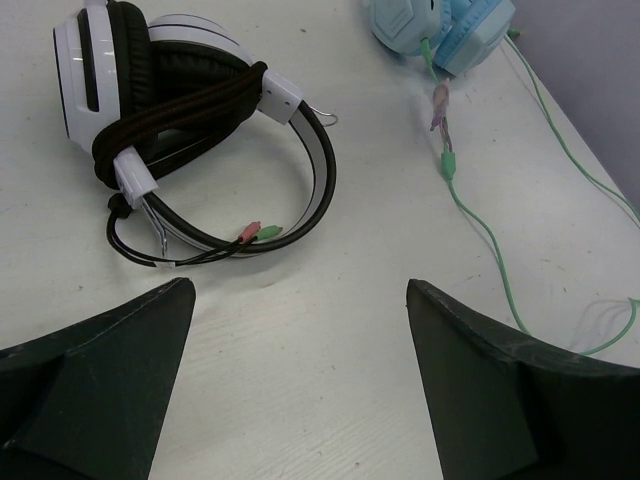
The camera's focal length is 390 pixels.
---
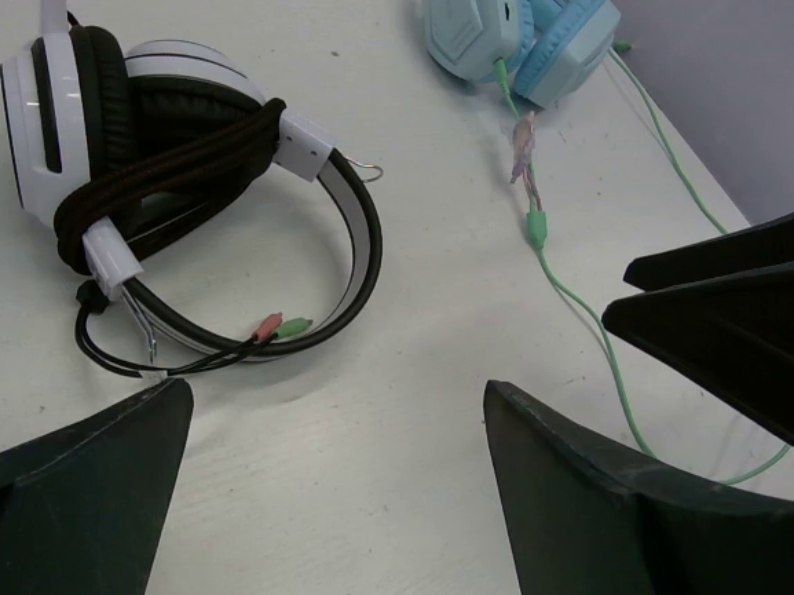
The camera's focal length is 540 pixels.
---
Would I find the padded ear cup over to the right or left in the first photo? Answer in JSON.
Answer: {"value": "left"}
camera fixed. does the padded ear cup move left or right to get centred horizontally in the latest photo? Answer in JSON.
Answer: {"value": "right"}
